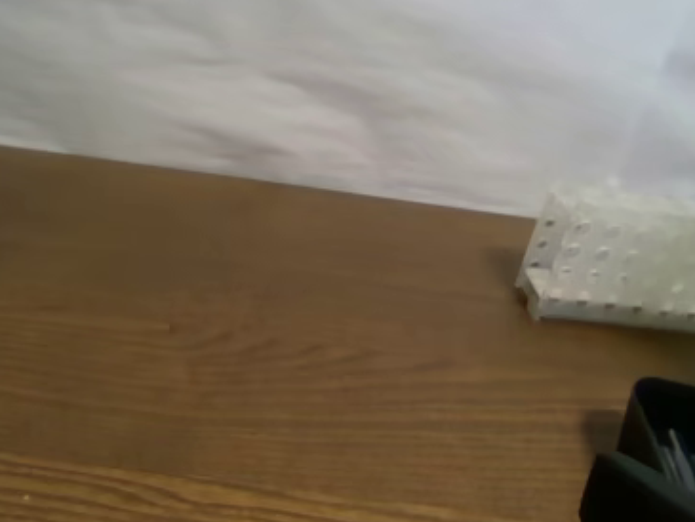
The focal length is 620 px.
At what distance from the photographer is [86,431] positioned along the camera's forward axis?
31.5cm

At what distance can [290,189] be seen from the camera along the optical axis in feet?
2.077

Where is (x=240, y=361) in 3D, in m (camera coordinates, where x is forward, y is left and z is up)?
(0.389, 0.069, -0.064)

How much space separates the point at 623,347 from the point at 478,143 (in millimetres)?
241

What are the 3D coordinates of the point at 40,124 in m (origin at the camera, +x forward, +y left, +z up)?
(0.605, 0.317, 0.141)

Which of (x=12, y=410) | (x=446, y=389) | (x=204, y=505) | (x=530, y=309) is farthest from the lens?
(x=530, y=309)

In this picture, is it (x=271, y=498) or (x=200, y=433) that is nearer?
(x=271, y=498)

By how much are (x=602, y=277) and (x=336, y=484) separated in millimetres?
279

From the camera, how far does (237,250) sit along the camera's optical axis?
20.00 inches

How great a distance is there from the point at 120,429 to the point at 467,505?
0.186m

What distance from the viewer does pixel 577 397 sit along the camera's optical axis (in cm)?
41.9

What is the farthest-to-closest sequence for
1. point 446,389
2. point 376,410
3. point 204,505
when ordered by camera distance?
point 446,389, point 376,410, point 204,505

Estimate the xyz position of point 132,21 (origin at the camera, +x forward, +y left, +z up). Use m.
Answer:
(0.559, 0.202, 0.224)

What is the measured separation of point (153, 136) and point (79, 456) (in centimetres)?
39.1

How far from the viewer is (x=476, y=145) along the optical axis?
0.624 meters

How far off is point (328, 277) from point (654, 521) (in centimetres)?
41.8

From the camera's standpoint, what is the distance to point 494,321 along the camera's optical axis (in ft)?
1.578

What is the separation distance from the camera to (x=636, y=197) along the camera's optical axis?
0.494 meters

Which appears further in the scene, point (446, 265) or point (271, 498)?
point (446, 265)

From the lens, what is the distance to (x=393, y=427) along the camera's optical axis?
36.3cm

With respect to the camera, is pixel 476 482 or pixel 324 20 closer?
pixel 476 482

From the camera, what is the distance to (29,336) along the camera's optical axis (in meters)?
0.372

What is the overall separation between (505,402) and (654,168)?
1.182 feet
